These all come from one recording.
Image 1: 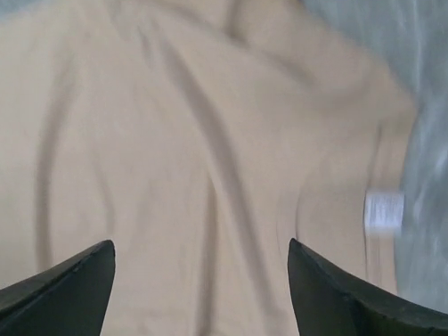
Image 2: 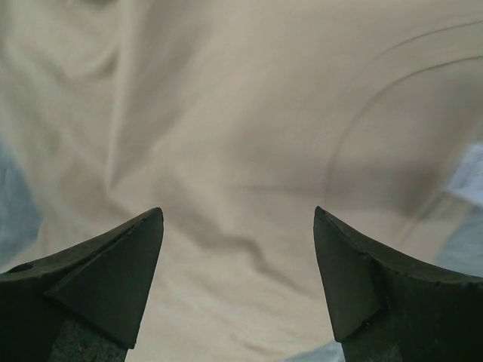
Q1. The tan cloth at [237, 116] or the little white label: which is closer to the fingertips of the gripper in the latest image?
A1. tan cloth

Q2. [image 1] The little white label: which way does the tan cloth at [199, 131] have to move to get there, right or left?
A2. right

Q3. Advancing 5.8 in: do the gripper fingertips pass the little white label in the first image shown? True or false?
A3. True

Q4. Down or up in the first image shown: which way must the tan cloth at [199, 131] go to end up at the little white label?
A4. down

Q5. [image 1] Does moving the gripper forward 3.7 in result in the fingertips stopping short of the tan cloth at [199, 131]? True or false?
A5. True

